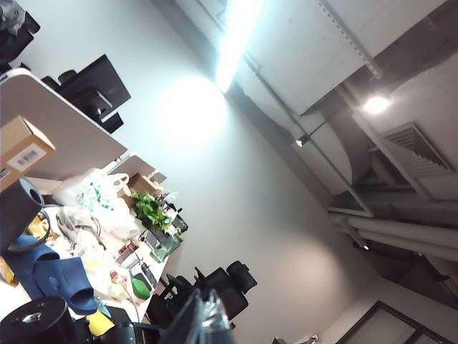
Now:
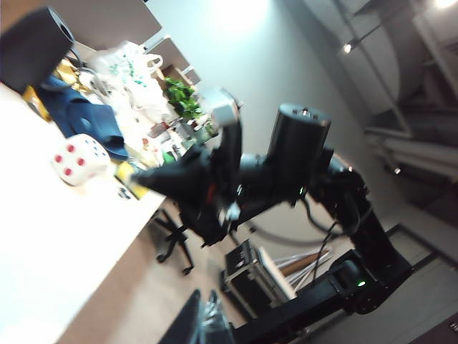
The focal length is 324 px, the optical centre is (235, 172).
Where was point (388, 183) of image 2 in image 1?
[359, 258]
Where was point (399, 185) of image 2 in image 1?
[370, 260]
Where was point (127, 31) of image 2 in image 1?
[92, 158]
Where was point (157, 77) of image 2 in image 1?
[124, 195]
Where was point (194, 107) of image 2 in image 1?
[162, 218]
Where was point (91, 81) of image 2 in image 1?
[57, 215]
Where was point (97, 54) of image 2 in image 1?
[63, 184]
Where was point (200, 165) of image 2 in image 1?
out of view
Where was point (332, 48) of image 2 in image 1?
[286, 140]
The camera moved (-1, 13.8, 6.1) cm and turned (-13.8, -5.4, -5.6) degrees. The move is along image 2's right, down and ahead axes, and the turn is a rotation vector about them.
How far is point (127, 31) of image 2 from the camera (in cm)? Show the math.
Same point in image 1: (92, 158)
Lens distortion: small
Without the rotation = (92, 158) rotated by (13.8, 5.4, 5.6) degrees = (128, 67)
Disparity in y = 67 - 31 = 36 px
Pixels from centre = 67 - 172 = -105 px
Depth = (focal length * move down - pixels from centre * move ahead) / disparity = (324 * 13.8 - (-105) * 6.1) / 36 = (4471.2 - (-640.5)) / 36 = 5111.7 / 36 = 142.0 cm
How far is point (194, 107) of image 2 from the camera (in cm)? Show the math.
Same point in image 1: (162, 218)
Lens distortion: small
Without the rotation = (162, 218) rotated by (13.8, 5.4, 5.6) degrees = (193, 134)
Disparity in y = 134 - 107 = 27 px
Pixels from centre = 134 - 172 = -38 px
Depth = (focal length * move down - pixels from centre * move ahead) / disparity = (324 * 13.8 - (-38) * 6.1) / 27 = (4471.2 - (-231.8)) / 27 = 4703 / 27 = 174.2 cm
